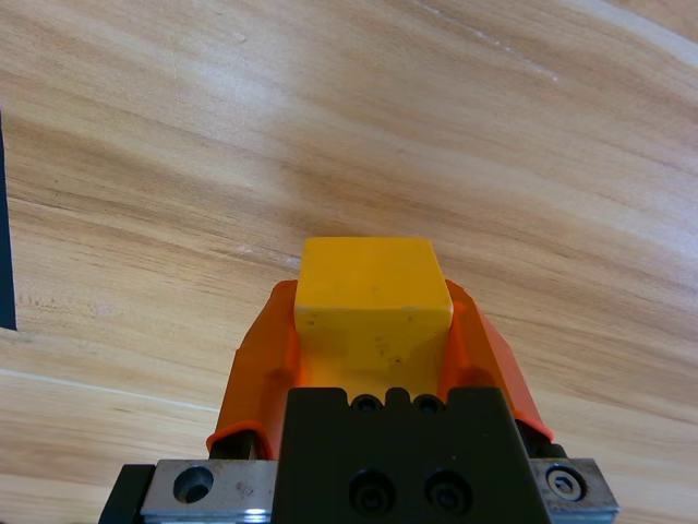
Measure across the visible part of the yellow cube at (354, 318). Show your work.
Real span ~ 4.1 cm
Edge pixels: (295, 318), (450, 318)
Span in pixels = 450 - 295 = 155 px
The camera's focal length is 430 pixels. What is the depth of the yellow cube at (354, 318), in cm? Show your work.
Depth = focal length * real span / span in pixels = 430 * 4.1 / 155 = 11.4 cm
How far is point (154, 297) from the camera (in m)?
0.180
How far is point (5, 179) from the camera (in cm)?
14.9
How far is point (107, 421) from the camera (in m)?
0.223
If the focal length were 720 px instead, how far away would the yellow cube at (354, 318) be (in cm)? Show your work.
Depth = focal length * real span / span in pixels = 720 * 4.1 / 155 = 19.0 cm
